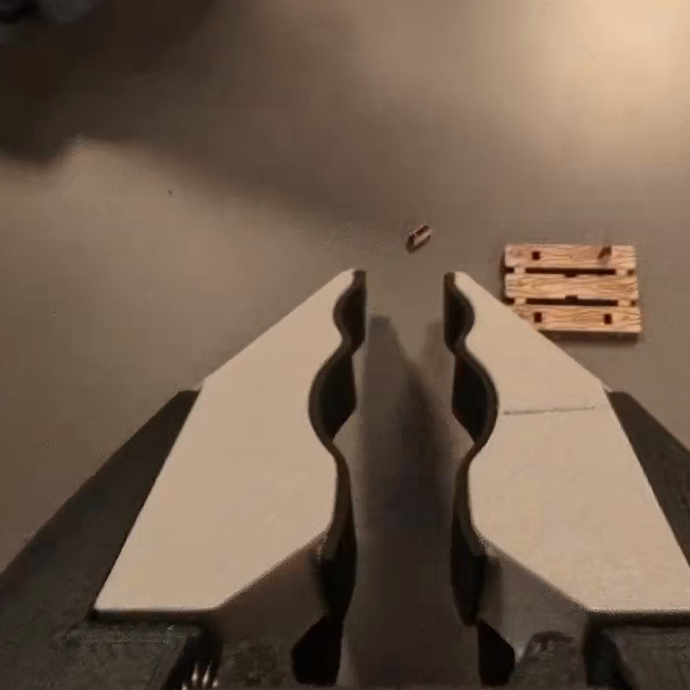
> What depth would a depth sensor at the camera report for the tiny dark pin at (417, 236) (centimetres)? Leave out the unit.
16.4
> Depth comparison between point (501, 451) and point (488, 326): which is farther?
point (488, 326)
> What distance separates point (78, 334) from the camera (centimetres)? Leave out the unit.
17.3
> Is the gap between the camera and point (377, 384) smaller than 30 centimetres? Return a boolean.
True
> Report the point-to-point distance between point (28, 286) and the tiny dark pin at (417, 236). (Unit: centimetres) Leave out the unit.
11.4
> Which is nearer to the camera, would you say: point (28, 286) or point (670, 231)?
point (670, 231)
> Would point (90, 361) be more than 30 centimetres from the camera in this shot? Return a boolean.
False
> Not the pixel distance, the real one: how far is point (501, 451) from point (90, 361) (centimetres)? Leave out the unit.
12.7
